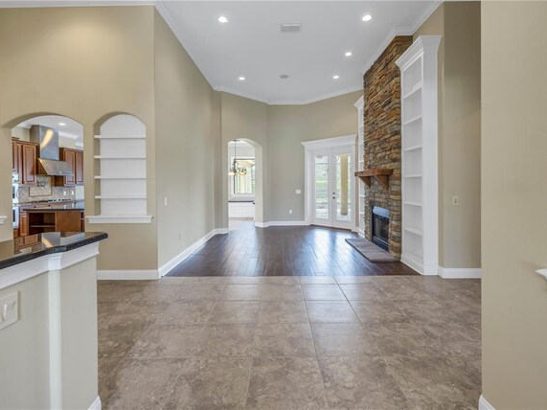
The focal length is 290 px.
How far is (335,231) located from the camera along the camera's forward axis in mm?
8028

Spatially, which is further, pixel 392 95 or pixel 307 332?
pixel 392 95

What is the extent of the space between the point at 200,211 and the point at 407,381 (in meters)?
5.19

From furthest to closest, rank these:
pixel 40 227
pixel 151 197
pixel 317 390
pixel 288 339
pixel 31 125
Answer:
pixel 31 125 → pixel 40 227 → pixel 151 197 → pixel 288 339 → pixel 317 390

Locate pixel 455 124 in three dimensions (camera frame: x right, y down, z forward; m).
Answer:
(2.40, -1.07, 3.76)

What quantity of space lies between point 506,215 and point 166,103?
4.25 m

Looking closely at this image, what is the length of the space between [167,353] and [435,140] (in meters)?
3.98

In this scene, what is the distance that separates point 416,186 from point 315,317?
276 cm

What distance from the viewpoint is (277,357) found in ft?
7.01

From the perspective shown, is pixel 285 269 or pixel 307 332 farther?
pixel 285 269

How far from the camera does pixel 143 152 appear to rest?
4.06m

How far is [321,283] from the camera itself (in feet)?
12.3

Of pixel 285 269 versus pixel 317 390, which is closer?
pixel 317 390

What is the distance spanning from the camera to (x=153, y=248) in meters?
4.03

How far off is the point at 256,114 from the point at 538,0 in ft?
25.5

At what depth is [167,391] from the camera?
183 centimetres

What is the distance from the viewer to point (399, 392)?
1.75m

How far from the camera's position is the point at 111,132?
4069mm

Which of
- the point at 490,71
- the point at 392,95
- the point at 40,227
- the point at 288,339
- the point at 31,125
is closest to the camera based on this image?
the point at 490,71

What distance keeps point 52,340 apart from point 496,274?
211 cm

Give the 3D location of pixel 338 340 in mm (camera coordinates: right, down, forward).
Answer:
(530, 1097, 2353)

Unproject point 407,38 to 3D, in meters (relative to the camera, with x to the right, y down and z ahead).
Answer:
(2.17, -2.69, 4.65)

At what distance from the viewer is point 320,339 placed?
2373 millimetres
